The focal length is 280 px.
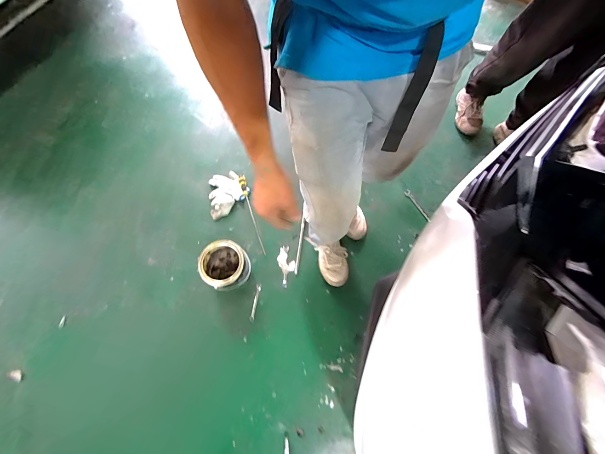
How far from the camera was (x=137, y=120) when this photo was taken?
54.97 inches

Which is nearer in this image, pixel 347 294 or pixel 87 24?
pixel 347 294

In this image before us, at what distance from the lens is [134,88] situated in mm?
1467

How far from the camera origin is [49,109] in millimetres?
1489

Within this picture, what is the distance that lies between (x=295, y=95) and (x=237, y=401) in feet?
3.209

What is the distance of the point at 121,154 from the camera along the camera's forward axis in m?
1.330

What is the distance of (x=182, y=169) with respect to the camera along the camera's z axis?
4.215 feet

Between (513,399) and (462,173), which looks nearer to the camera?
(513,399)

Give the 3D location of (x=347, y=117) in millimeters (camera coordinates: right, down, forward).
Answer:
(77, -188, 482)

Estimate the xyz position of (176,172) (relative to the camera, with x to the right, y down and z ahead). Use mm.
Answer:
(-577, -249, 1280)

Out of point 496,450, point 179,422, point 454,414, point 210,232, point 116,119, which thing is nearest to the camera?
point 496,450

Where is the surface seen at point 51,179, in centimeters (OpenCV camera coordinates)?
(-116.1, -21.8, 129.2)

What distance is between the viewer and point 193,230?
1189mm

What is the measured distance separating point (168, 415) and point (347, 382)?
625 mm

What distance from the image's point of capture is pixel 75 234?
117.8 centimetres

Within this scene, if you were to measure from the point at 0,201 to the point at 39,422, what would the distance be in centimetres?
93.1

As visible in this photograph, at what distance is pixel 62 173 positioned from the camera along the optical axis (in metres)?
1.303

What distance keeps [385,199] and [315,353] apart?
68.6 centimetres

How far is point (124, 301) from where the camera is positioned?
3.561 ft

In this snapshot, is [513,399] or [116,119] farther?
[116,119]

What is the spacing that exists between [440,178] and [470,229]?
845 millimetres

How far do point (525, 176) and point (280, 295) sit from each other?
0.855 meters

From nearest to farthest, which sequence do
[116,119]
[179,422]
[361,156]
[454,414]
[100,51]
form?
[454,414] < [361,156] < [179,422] < [116,119] < [100,51]
